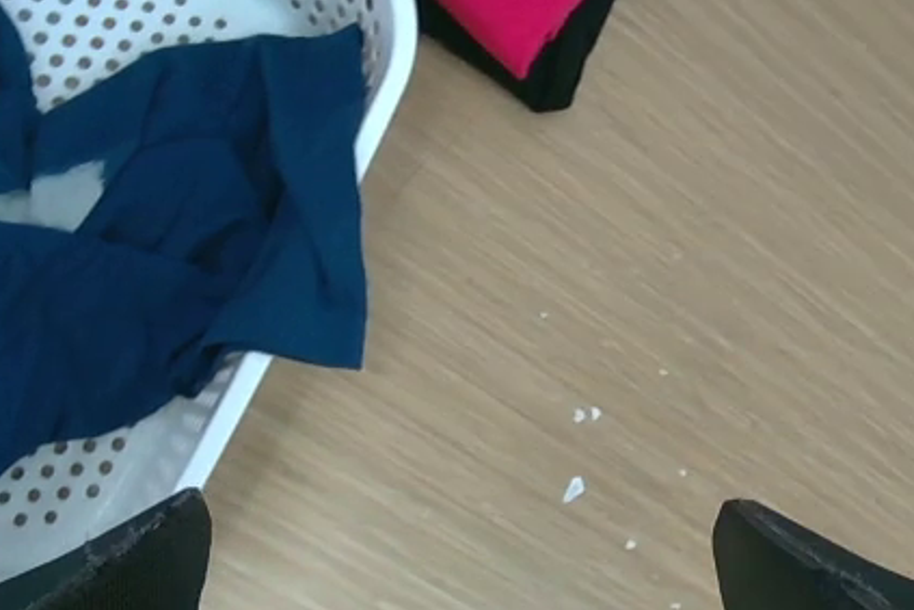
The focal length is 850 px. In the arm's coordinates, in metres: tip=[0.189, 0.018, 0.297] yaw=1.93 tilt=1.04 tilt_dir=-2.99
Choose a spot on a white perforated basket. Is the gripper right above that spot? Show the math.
White perforated basket: at (390, 50)
Where the gripper would land: (278, 517)
Error right in the image: about 0.029 m
Error up in the image: about 0.200 m
Image right, in the arm's axes = (cos(yaw), sin(yaw)) = (cos(1.93), sin(1.93)) = (-0.352, 0.936)
Image up, in the arm's axes = (-sin(yaw), cos(yaw)) = (-0.936, -0.352)
Move = error right * image right + error up * image up = 0.029 * (-0.352, 0.936) + 0.200 * (-0.936, -0.352) = (-0.197, -0.043) m
Goal = tip + move = (0.189, 0.018) + (-0.197, -0.043) = (-0.008, -0.025) m
Distance to move = sqrt((-0.197)^2 + (-0.043)^2) = 0.202 m
Lined up (within 0.02 m)? 0.202 >= 0.02, so no
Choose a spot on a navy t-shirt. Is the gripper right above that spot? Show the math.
Navy t-shirt: at (14, 332)
Where the gripper would land: (278, 517)
Error right in the image: about -0.116 m
Error up in the image: about 0.077 m
Image right, in the arm's axes = (cos(yaw), sin(yaw)) = (cos(1.93), sin(1.93)) = (-0.352, 0.936)
Image up, in the arm's axes = (-sin(yaw), cos(yaw)) = (-0.936, -0.352)
Move = error right * image right + error up * image up = -0.116 * (-0.352, 0.936) + 0.077 * (-0.936, -0.352) = (-0.031, -0.136) m
Goal = tip + move = (0.189, 0.018) + (-0.031, -0.136) = (0.158, -0.118) m
Distance to move = sqrt((-0.031)^2 + (-0.136)^2) = 0.139 m
Lined up (within 0.02 m)? 0.139 >= 0.02, so no
